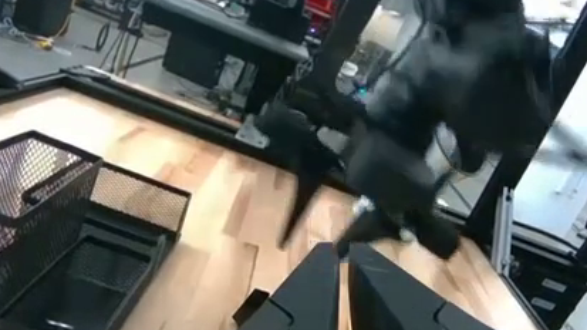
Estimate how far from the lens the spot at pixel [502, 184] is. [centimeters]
75.2 cm
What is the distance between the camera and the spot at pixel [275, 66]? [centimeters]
108.5 cm
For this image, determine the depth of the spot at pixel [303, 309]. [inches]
2.8 in
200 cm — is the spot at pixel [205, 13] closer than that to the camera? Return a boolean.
true
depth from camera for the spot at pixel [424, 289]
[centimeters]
7.8 cm
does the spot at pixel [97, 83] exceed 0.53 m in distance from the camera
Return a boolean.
true
